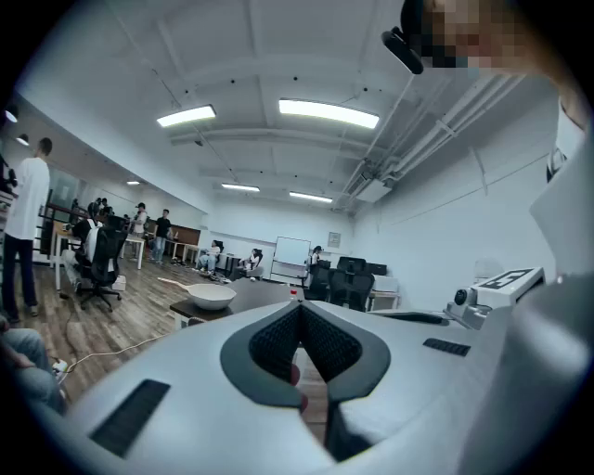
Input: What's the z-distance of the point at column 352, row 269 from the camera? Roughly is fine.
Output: About 1.5 m
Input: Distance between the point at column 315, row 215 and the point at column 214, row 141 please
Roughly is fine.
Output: About 4.2 m
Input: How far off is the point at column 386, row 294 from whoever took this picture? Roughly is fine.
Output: About 2.3 m
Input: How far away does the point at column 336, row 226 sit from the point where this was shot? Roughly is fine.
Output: About 5.5 m
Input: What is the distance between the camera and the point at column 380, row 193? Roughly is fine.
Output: About 3.1 m
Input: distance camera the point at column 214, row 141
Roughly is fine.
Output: About 2.7 m
